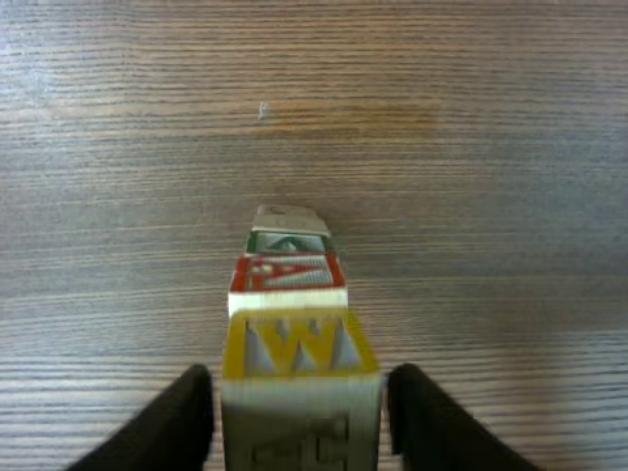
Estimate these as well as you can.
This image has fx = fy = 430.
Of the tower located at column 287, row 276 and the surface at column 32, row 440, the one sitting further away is the surface at column 32, row 440.
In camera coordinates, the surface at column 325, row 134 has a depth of 21.0 cm.
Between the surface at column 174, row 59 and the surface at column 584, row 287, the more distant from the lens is the surface at column 584, row 287.
